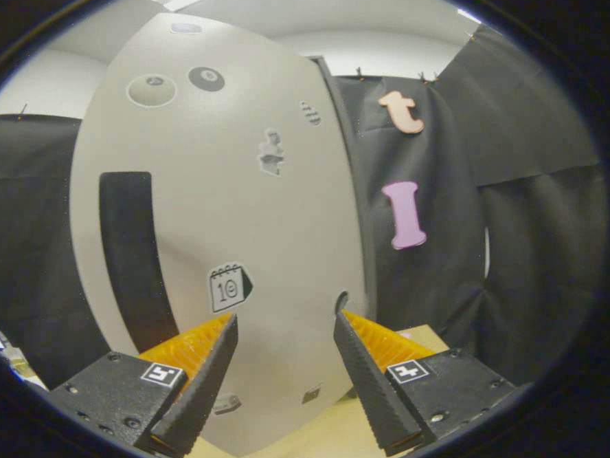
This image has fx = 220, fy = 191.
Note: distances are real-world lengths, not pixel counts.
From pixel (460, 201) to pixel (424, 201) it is 18.7 cm.
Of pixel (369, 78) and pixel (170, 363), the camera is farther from pixel (369, 78).
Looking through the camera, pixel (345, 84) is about 85.5 cm away.
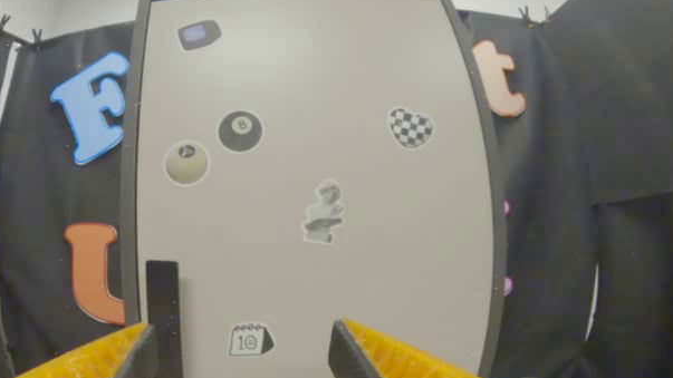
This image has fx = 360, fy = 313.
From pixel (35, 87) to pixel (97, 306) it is 90.9 cm.
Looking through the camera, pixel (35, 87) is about 88.3 cm away.
